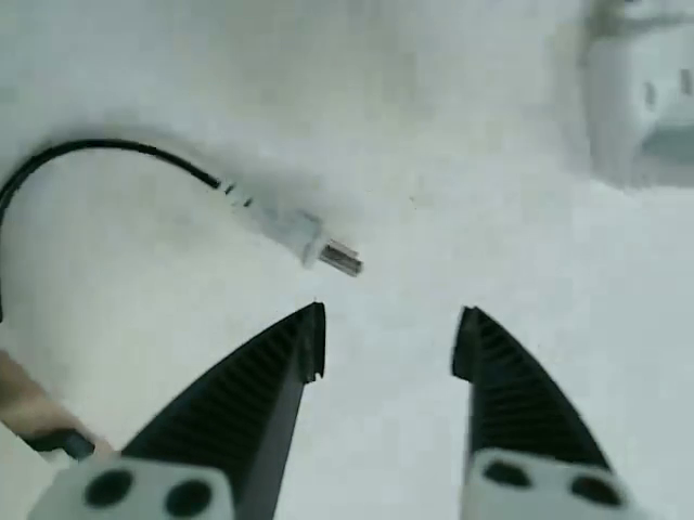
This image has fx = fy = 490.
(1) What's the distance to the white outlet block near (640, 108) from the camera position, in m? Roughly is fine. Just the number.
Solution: 0.18
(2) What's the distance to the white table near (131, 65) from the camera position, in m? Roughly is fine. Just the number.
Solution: 0.16
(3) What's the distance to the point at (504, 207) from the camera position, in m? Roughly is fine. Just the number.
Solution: 0.20
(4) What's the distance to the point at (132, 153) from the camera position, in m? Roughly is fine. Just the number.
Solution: 0.17
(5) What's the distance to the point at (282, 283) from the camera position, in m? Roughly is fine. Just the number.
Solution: 0.20
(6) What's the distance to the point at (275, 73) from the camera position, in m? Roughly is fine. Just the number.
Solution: 0.17
